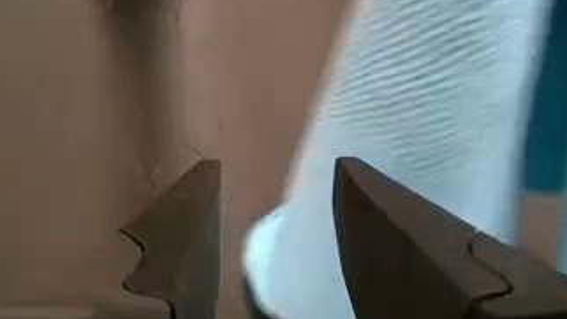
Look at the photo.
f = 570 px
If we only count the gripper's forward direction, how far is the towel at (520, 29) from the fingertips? Roughly 0.063 m.
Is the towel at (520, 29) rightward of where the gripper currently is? Yes.
